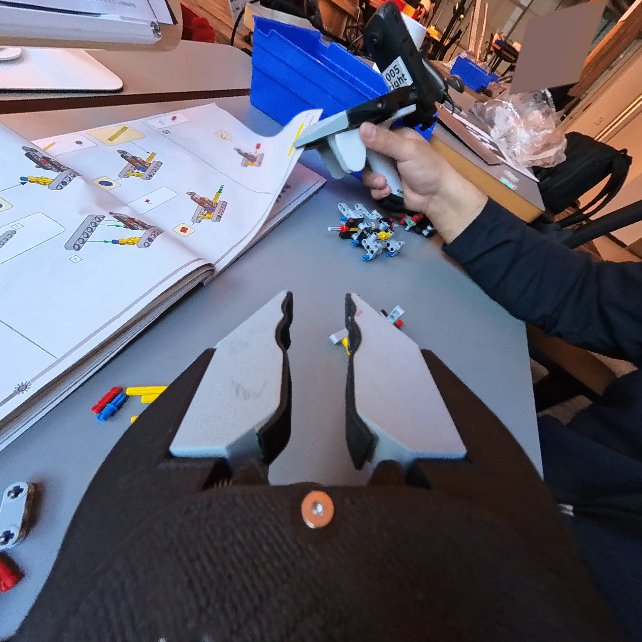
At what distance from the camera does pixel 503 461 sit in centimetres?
6.1

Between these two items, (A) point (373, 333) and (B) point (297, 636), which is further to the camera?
(A) point (373, 333)

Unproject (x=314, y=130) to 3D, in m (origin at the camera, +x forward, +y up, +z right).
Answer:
(0.294, 0.207, -0.007)

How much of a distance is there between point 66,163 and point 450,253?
0.43m

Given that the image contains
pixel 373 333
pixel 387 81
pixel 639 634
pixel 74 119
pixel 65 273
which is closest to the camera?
pixel 373 333

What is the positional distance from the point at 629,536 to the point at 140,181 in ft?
1.67

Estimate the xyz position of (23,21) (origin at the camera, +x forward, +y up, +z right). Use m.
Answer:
(0.199, 0.222, -0.220)

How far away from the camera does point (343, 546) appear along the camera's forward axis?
0.04 metres

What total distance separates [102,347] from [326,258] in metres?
0.21

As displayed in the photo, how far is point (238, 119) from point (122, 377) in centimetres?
41.9

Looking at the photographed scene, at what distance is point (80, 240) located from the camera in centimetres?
17.8

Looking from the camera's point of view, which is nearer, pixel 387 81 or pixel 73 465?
pixel 73 465

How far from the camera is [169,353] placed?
18.1 centimetres

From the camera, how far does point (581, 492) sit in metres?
0.25

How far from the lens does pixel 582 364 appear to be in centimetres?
44.5

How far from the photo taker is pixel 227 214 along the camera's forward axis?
0.897 ft

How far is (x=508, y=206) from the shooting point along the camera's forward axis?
56.6 centimetres

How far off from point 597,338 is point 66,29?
644 mm

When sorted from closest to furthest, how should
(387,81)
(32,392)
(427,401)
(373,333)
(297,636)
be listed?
1. (297,636)
2. (427,401)
3. (373,333)
4. (32,392)
5. (387,81)

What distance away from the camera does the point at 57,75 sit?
293mm

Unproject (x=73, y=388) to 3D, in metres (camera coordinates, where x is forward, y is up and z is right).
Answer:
(0.147, -0.036, -0.134)

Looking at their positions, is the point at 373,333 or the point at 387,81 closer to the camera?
the point at 373,333

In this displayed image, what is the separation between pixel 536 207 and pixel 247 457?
2.335 feet
